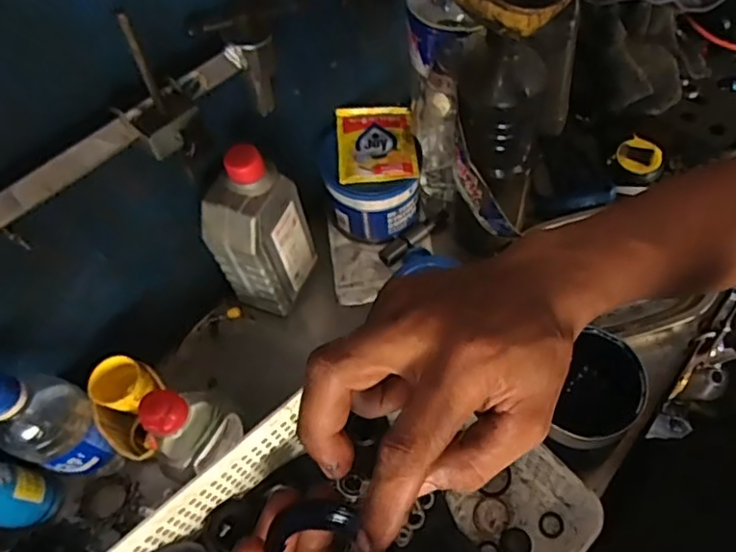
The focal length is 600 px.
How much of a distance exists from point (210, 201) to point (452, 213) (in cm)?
27.4

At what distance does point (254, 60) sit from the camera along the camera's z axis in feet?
1.592

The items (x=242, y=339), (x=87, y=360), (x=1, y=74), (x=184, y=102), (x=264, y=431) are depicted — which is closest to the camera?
(x=1, y=74)

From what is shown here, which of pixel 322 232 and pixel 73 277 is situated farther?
pixel 322 232

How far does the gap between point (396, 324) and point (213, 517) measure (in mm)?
356

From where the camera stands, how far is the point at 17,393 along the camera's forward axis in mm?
460

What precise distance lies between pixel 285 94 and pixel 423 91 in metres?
0.126

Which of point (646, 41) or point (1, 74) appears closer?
point (1, 74)

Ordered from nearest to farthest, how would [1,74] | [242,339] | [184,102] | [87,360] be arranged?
[1,74] < [184,102] < [87,360] < [242,339]

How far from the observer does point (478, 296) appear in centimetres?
26.8

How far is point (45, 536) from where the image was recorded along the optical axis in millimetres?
547

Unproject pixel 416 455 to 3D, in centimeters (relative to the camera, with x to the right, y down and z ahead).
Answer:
(2.0, 6.8, 22.6)

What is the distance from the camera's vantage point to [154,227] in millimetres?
545

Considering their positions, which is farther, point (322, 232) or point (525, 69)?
point (322, 232)

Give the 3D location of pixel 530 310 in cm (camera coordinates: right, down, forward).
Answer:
(7.4, 1.6, 26.2)

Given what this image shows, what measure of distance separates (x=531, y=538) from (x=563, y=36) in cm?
50.0

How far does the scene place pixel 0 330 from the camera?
18.87 inches

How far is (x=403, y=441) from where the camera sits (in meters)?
0.227

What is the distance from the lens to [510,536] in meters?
0.486

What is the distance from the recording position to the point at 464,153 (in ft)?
1.692

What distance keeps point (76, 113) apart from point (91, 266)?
0.134m

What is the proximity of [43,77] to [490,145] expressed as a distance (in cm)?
32.0

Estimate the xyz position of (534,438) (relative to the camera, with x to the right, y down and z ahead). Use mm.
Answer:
(75, 73, 257)
